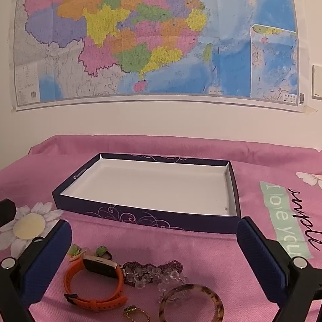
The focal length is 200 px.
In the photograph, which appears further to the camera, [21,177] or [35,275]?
[21,177]

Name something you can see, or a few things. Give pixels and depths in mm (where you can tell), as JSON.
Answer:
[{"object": "map", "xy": [152, 22], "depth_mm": 419}, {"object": "orange watch", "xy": [94, 282], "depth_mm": 189}, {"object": "small gold ring", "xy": [135, 315]}, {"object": "tortoiseshell bangle", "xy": [191, 312]}]

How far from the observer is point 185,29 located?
41.3 cm

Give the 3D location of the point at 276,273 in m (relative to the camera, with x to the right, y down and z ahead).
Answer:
(0.047, 0.044, 0.062)

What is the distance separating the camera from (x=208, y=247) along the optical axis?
9.41 inches

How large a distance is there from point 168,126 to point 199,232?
1.049 feet

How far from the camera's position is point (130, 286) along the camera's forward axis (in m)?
0.19

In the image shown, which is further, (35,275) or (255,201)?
(255,201)

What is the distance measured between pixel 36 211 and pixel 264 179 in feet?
1.44

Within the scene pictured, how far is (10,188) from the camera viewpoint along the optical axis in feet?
1.20

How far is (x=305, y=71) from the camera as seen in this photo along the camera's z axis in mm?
383

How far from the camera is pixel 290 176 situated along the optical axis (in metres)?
0.39

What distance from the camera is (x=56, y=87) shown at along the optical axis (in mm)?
543

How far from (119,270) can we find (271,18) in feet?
1.93

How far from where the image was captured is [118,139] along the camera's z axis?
1.785ft

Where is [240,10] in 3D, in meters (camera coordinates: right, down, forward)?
(0.196, -0.364, 0.365)

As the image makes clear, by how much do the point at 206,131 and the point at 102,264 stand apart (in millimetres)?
407

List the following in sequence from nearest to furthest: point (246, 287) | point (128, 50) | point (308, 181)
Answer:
1. point (246, 287)
2. point (308, 181)
3. point (128, 50)
